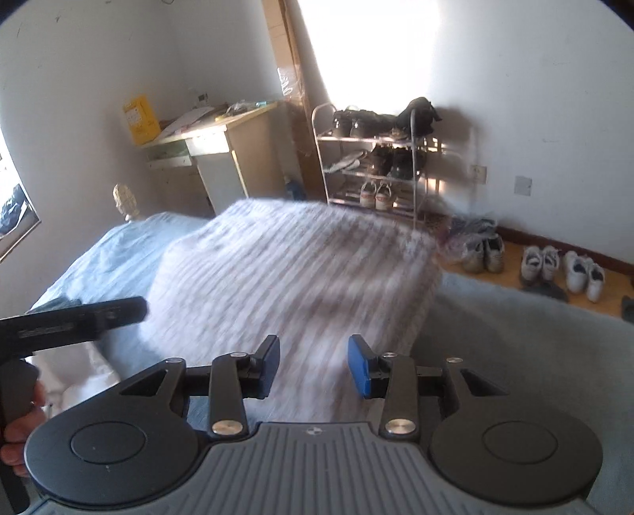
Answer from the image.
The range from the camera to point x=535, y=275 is 910mm.
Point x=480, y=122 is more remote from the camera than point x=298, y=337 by 748mm.
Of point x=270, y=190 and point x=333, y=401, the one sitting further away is point x=270, y=190.
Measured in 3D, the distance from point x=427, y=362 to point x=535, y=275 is 930mm.
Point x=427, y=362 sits 335mm from the camera.
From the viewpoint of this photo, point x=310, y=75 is 1148mm away.
